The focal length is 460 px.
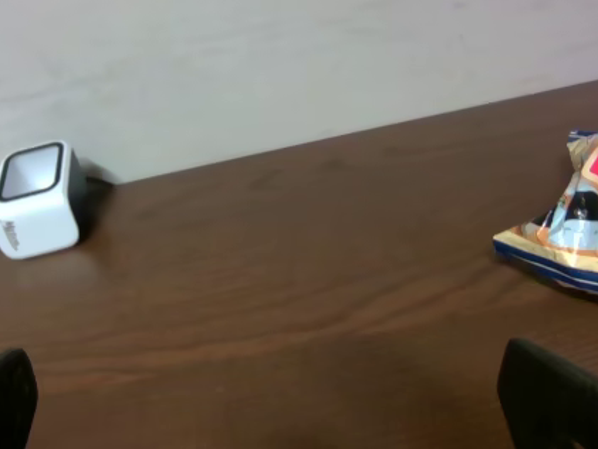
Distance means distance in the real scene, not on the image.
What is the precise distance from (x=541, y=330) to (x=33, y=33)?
0.580 metres

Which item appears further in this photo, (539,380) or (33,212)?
(33,212)

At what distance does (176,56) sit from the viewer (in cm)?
54.0

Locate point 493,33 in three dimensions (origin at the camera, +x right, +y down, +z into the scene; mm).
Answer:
(238, -236, 587)

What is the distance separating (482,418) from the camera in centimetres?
26.2

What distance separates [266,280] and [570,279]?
0.714ft

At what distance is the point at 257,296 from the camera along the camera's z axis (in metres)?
0.376

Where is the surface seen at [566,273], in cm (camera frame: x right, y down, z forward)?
(17.0, 3.1, 31.1)

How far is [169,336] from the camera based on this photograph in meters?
0.353

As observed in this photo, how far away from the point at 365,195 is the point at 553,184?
0.170m

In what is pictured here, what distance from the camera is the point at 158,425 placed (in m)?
0.286

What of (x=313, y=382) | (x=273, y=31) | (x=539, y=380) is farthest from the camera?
(x=273, y=31)

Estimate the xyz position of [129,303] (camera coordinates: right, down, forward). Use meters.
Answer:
(-0.150, 0.070, 0.396)

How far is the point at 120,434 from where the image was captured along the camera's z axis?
0.285 metres

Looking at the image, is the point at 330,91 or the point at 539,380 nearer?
the point at 539,380

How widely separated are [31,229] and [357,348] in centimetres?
36.8

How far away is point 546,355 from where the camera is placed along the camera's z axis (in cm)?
8.6

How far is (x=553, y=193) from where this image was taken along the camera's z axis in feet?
1.413

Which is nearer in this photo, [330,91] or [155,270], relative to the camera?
[155,270]

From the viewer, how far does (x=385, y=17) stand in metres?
0.556

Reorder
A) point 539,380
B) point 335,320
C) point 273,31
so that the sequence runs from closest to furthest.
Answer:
point 539,380, point 335,320, point 273,31

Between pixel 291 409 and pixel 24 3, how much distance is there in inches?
20.31

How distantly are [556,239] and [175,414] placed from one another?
0.269m
